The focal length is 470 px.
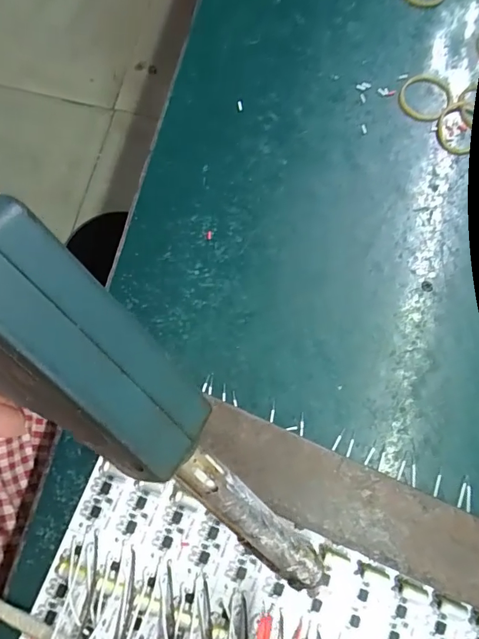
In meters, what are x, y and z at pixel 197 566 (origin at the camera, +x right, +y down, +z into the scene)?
(-0.019, 0.112, 0.212)

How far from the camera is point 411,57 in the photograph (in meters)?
0.263

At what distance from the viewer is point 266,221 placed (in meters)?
0.248

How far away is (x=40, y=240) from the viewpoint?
0.105 meters

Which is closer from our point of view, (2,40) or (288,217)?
(288,217)

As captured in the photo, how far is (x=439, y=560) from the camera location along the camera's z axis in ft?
0.650

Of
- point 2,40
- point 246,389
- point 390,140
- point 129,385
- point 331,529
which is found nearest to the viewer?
point 129,385

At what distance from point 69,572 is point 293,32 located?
0.995 ft

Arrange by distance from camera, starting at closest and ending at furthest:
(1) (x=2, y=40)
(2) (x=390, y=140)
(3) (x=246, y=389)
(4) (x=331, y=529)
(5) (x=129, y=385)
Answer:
(5) (x=129, y=385), (4) (x=331, y=529), (3) (x=246, y=389), (2) (x=390, y=140), (1) (x=2, y=40)

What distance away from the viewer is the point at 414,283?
238 millimetres

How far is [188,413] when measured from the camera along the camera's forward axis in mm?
128

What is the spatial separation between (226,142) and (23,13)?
1.254 m

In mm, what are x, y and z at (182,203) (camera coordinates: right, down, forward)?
(-31, -62, 250)

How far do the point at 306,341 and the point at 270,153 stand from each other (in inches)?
4.12

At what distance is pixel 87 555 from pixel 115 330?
0.481 feet

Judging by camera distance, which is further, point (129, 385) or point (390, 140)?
point (390, 140)

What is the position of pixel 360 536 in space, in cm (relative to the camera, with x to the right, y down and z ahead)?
(5.1, 9.2, 19.9)

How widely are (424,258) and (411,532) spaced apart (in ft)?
0.431

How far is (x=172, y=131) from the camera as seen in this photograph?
0.262m

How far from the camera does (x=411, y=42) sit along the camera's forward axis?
265 mm

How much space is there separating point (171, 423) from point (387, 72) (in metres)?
0.238

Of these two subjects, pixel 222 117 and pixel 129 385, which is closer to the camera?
pixel 129 385

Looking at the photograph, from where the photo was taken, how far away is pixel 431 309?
0.777 ft
